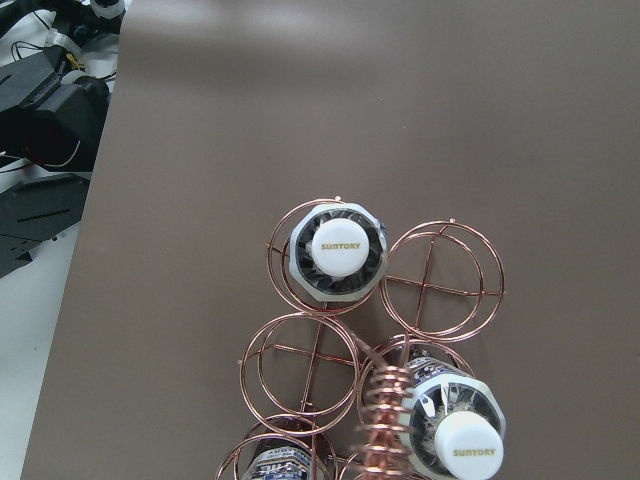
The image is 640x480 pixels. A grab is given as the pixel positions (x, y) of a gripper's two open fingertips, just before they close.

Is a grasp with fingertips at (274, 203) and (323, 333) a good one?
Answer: No

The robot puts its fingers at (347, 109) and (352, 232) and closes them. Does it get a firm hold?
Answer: No

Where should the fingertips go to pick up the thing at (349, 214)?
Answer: [[280, 287], [399, 220]]

